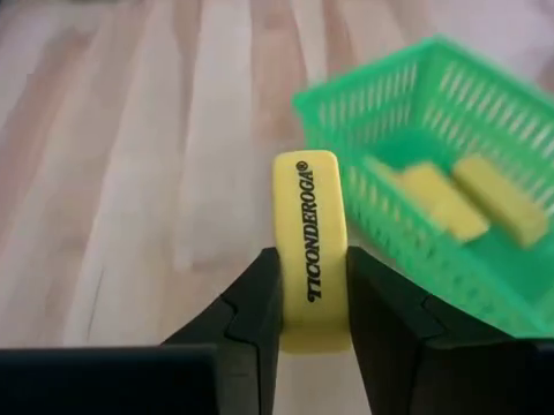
The depth of pixel 17,187 is 0.22 m.
The depth of pixel 290,333 is 0.09 m.
The depth of pixel 477,347 is 0.04 m.
The depth of pixel 105,314 is 0.17 m.
The depth of pixel 208,48 is 0.30 m.
The depth of pixel 455,75 is 0.21 m.
